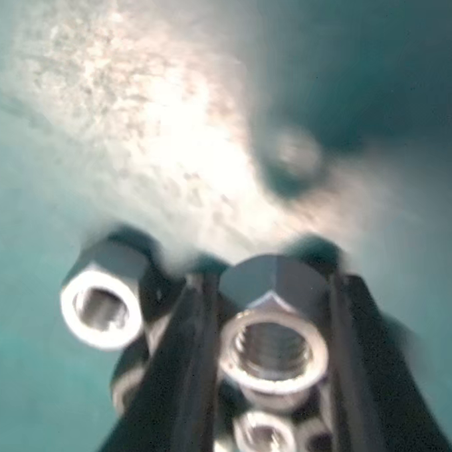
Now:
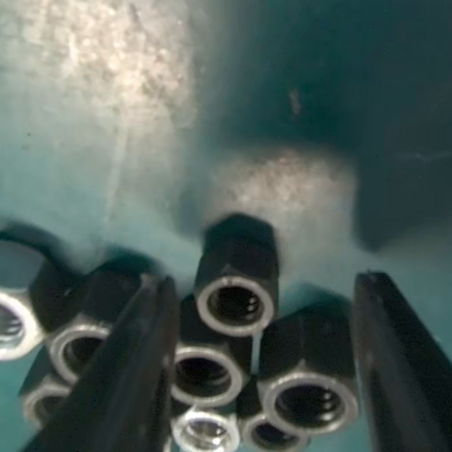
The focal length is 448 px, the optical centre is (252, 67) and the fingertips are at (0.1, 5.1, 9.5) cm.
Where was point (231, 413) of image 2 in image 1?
[288, 417]
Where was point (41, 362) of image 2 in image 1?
[134, 351]
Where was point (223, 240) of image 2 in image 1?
[292, 258]
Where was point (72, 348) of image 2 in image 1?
[162, 337]
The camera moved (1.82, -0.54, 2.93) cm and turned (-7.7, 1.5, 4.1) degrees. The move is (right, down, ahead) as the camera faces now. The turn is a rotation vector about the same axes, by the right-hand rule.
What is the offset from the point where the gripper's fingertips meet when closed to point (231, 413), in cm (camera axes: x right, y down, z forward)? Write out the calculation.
Match in image 1: (288, 417)
Lens distortion: small
With the camera's turn undone = (288, 417) rotated by (7.7, -1.5, -4.1) degrees = (294, 326)
Disparity in y = 326 − 413 = -87 px
Pixels from centre = 326 − 67 = 259 px
Depth = (focal length × move down − pixels from centre × move ahead) / disparity = (448 × (-0.54) − 259 × 2.93) / (-87) = (-241.92 − 758.87) / (-87) = -1000.79 / (-87) = 11.5 cm
Right of the camera ≈ -0.5 cm
Down from the camera ≈ 8.3 cm
Offset = (right, down, depth) − fingertips = (-0.5, 8.3, 11.5) − (0.1, 5.1, 9.5) = (-0.6, 3.2, 2.0) cm
Between the fingers? no
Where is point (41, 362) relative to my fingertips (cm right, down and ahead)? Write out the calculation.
Match in image 1: (134, 351)
Lens distortion: small
With the camera's turn undone = (134, 351) rotated by (7.7, -1.5, -4.1) degrees = (148, 282)
Disparity in x = 148 − 41 = 107 px
Pixels from centre = 148 − 252 = -104 px
Depth = (focal length × move right − pixels from centre × move ahead) / disparity = (448 × 1.82 − (-104) × 2.93) / 107 = (815.36 − (-304.72)) / 107 = 1120.08 / 107 = 10.5 cm
Right of the camera ≈ -5.0 cm
Down from the camera ≈ 6.5 cm
Offset = (right, down, depth) − fingertips = (-5.0, 6.5, 10.5) − (0.1, 5.1, 9.5) = (-5.1, 1.4, 1.0) cm
Between the fingers? no
